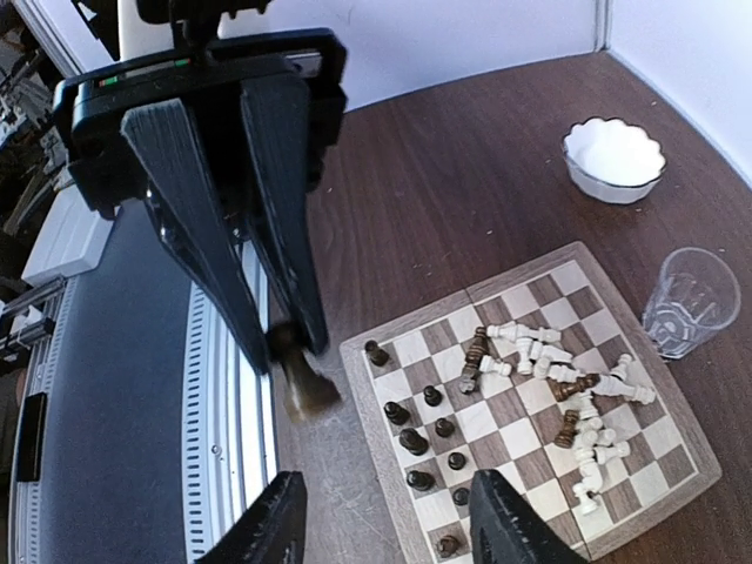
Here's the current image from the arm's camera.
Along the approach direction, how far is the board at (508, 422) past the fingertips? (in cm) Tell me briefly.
Still 18.2 centimetres.
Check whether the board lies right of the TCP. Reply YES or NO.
YES.
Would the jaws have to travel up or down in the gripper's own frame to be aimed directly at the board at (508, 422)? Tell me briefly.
It's down in the gripper's frame.
